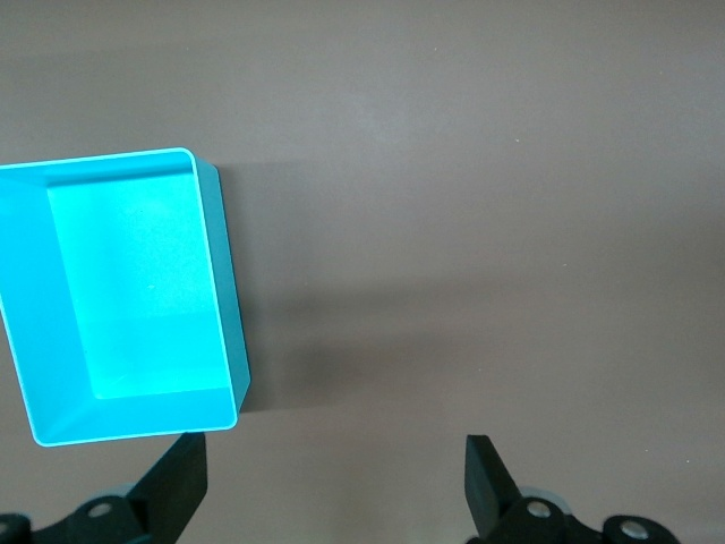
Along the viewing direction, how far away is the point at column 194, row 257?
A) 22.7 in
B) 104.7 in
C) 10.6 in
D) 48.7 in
A)
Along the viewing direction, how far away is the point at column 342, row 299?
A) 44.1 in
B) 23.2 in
B)
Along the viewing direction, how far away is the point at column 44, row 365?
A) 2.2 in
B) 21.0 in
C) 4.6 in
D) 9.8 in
B)
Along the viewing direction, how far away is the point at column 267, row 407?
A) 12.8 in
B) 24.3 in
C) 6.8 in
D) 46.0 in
B)
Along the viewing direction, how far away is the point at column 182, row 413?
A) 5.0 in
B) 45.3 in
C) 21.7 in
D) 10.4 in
C)
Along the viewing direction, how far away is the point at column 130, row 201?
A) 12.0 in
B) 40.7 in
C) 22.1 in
C)
